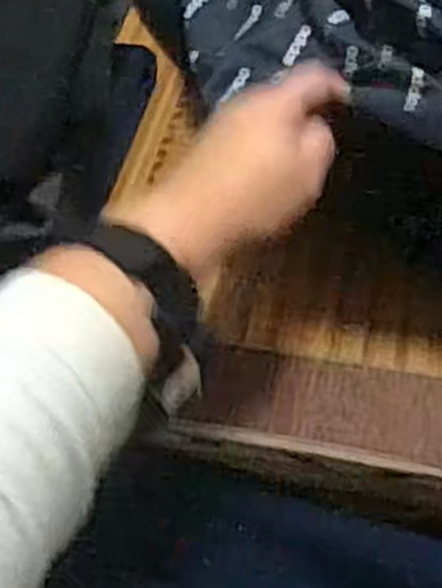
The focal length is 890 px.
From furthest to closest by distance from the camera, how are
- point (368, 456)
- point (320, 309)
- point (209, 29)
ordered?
1. point (209, 29)
2. point (320, 309)
3. point (368, 456)

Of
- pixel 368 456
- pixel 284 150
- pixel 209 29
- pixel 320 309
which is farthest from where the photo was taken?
pixel 209 29

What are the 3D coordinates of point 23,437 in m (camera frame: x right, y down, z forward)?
(-0.072, 0.051, 0.347)

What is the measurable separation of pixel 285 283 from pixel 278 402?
0.092 m

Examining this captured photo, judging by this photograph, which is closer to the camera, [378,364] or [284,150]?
[284,150]

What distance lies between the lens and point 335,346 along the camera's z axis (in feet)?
1.948

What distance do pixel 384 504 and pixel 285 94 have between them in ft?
0.823

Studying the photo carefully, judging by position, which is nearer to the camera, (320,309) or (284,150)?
(284,150)

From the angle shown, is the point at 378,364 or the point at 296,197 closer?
the point at 296,197

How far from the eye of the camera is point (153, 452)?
21.94 inches

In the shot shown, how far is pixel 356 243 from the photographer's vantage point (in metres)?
0.625

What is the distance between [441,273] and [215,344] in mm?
161

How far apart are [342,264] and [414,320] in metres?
0.064

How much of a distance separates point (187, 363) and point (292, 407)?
0.435ft

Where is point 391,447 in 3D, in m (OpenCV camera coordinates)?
(0.105, 0.093, 0.560)

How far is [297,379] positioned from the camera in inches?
22.95

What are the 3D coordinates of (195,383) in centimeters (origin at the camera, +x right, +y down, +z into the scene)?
(-1.2, 4.4, 46.2)

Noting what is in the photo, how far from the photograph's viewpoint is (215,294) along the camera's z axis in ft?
2.036

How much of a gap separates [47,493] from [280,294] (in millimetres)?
297

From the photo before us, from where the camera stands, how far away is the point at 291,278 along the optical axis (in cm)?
63.0

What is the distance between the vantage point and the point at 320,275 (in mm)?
628

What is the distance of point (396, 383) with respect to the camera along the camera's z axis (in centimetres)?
57.8

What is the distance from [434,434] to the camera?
0.560 meters
